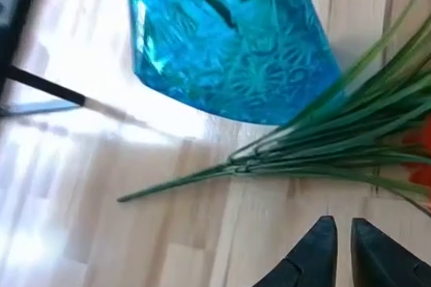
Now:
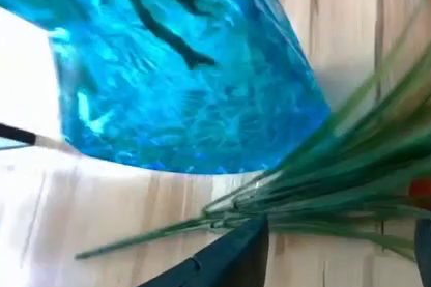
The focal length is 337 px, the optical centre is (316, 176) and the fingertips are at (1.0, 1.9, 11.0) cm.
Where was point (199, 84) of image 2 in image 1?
[234, 36]
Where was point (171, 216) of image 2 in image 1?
[201, 162]
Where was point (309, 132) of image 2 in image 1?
[321, 90]
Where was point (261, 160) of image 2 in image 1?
[281, 111]
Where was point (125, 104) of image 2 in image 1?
[176, 55]
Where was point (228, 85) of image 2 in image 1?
[258, 40]
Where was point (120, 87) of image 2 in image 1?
[173, 41]
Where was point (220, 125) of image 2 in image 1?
[250, 73]
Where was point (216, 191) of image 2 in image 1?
[240, 141]
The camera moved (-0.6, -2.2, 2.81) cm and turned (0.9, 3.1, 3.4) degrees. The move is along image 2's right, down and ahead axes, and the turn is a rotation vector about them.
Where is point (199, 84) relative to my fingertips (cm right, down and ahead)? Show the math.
Same point in image 1: (234, 36)
Lens distortion: small
Corrected for the turn = (234, 36) rotated by (-0.9, -3.1, -3.4) degrees = (207, 46)
Disparity in y = 46 - 84 = -38 px
Pixels from centre = 46 - 176 = -130 px
Depth = (focal length * move down - pixels from centre * move ahead) / disparity = (337 * (-2.2) - (-130) * 2.81) / (-38) = (-741.4 - (-365.3)) / (-38) = -376.1 / (-38) = 9.9 cm
Right of the camera = (x - centre x) * depth / focal length = (199 - 316) * 9.9 / 337 = -3.4 cm
Down from the camera = (y - centre y) * depth / focal length = (84 - 176) * 9.9 / 337 = -2.7 cm
Offset = (right, down, depth) - fingertips = (-3.4, -2.7, 9.9) - (1.0, 1.9, 11.0) = (-4.4, -4.6, -1.1) cm
Would the fingertips close on that exact spot? no
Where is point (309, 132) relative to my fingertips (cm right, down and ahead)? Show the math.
Same point in image 1: (321, 90)
Lens distortion: small
Corrected for the turn = (321, 90) rotated by (-0.9, -3.1, -3.4) degrees = (298, 96)
Disparity in y = 96 - 132 = -36 px
Pixels from centre = 96 - 176 = -80 px
Depth = (focal length * move down - pixels from centre * move ahead) / disparity = (337 * (-2.2) - (-80) * 2.81) / (-36) = (-741.4 - (-224.8)) / (-36) = -516.6 / (-36) = 14.4 cm
Right of the camera = (x - centre x) * depth / focal length = (309 - 316) * 14.4 / 337 = -0.3 cm
Down from the camera = (y - centre y) * depth / focal length = (132 - 176) * 14.4 / 337 = -1.9 cm
Offset = (right, down, depth) - fingertips = (-0.3, -1.9, 14.4) - (1.0, 1.9, 11.0) = (-1.3, -3.8, 3.4) cm
Would the fingertips close on that exact spot? no
